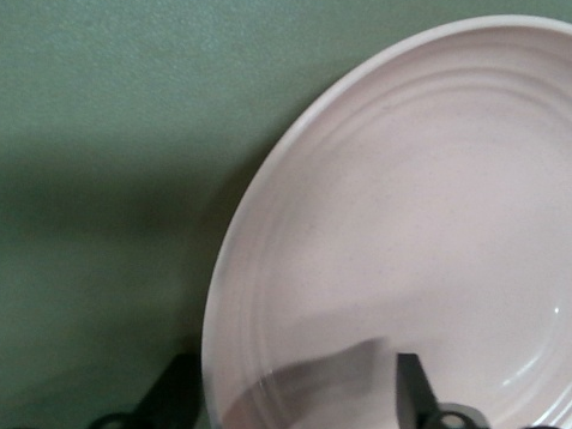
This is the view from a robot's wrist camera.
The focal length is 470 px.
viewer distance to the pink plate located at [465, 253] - 17 cm
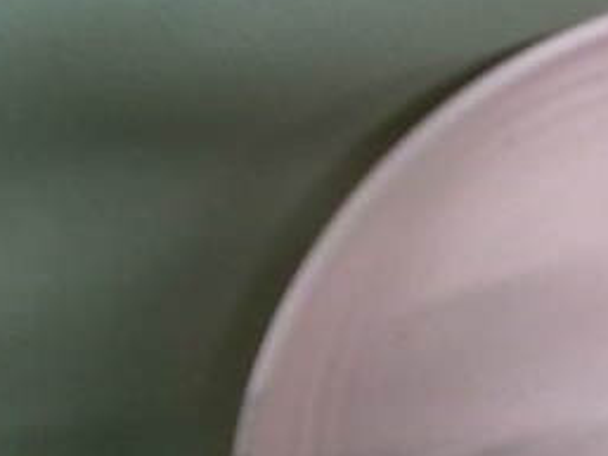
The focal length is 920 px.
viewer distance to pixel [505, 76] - 15 cm
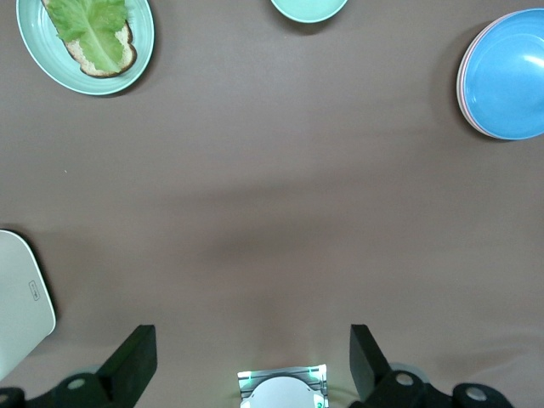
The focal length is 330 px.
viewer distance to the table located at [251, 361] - 71 cm
